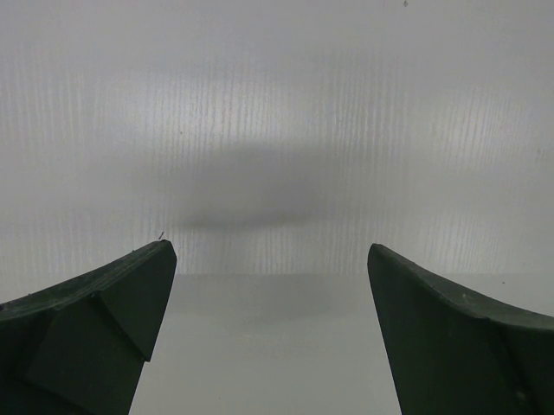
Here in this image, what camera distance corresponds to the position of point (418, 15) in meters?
0.223

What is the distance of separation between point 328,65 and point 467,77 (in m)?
0.100

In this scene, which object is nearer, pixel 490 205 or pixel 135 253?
pixel 135 253

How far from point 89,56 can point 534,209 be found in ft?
1.089

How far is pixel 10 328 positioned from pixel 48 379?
0.018m

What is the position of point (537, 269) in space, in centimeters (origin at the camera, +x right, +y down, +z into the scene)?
(20.9, 4.8, 27.2)

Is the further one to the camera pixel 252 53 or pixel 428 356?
pixel 252 53

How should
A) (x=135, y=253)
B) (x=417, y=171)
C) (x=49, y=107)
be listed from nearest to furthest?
(x=135, y=253) → (x=49, y=107) → (x=417, y=171)

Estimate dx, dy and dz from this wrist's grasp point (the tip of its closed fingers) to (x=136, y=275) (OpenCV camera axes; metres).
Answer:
(-0.043, 0.005, -0.038)

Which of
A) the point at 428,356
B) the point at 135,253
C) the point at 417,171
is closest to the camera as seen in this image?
the point at 428,356

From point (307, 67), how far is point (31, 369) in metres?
0.209

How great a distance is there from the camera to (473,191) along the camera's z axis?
251 mm

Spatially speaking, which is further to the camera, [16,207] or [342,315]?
[342,315]

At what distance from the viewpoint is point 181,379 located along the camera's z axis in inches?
9.82

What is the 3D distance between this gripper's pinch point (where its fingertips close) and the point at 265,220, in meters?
0.086

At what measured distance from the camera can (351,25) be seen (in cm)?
21.8

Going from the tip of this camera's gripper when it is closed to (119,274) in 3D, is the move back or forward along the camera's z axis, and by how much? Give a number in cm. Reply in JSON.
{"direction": "back", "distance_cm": 4.8}

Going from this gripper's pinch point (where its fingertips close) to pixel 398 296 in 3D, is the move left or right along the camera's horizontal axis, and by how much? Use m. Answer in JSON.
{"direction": "right", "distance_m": 0.043}

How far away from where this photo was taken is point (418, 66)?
229 mm

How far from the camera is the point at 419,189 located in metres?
0.245

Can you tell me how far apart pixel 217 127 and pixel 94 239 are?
110 millimetres

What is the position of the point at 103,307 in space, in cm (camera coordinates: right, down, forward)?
(-4.9, 2.6, 9.2)

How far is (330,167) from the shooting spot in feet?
0.767

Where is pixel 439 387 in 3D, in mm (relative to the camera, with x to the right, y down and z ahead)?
(39, 43, 82)

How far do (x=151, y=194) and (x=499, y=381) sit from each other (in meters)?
0.209

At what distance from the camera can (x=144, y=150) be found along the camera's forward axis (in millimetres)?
217

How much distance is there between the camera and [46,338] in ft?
0.230
